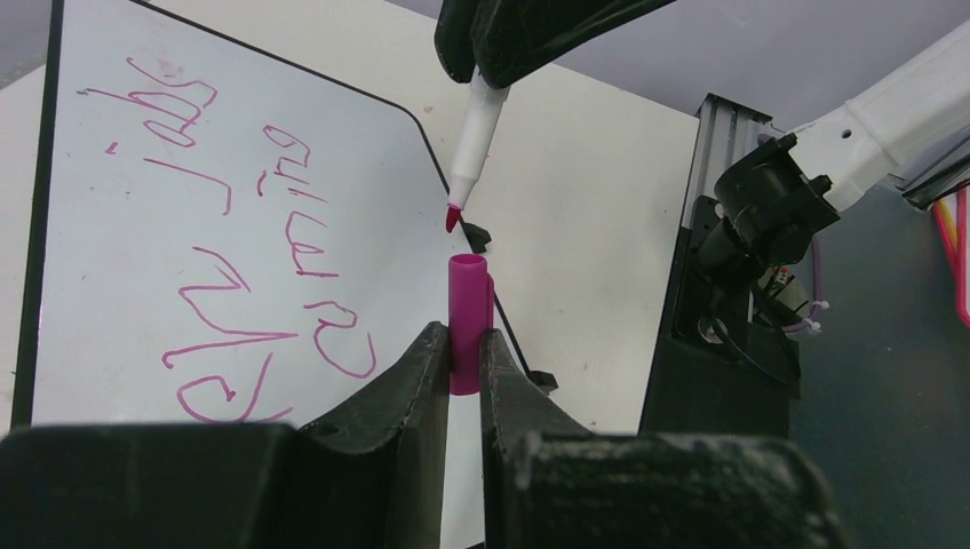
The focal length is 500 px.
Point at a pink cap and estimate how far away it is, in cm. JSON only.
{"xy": [469, 280], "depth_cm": 13.8}
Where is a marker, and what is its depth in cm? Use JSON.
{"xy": [486, 100], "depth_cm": 12.0}
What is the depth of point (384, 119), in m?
0.485
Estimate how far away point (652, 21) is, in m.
0.630
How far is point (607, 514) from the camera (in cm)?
3.1
